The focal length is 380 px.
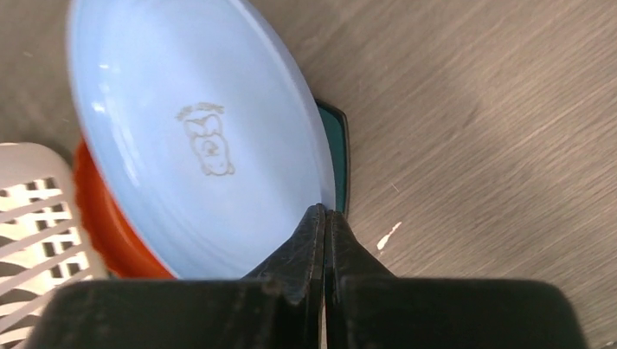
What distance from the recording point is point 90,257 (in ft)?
0.995

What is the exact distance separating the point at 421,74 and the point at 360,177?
3.18 inches

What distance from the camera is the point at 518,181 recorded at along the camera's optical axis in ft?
0.774

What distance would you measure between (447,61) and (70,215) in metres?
0.299

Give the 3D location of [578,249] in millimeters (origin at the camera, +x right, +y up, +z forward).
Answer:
(180, -50, 235)

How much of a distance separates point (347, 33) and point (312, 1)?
31 millimetres

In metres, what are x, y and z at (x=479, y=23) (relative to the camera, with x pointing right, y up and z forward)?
(0.105, 0.092, 0.222)

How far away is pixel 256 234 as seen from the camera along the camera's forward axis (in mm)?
195

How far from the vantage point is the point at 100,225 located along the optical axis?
29.6cm

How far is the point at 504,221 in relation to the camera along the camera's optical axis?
24.4cm

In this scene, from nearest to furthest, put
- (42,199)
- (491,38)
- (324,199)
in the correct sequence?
(324,199), (491,38), (42,199)

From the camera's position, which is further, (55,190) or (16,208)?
(55,190)

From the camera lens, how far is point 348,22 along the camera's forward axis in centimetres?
24.2

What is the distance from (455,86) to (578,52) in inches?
2.85

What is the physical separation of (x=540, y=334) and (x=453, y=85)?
0.747 feet

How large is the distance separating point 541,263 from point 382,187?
4.73 inches

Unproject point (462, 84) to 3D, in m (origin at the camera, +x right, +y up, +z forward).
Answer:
(0.098, 0.057, 0.232)

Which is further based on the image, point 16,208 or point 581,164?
point 16,208

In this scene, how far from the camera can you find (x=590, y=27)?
0.679 feet

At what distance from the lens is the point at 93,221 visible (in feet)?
0.974

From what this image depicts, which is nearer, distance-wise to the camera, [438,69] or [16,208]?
[438,69]

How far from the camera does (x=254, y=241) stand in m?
0.196

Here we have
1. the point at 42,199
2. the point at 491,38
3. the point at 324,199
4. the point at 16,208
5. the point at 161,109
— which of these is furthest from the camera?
the point at 42,199
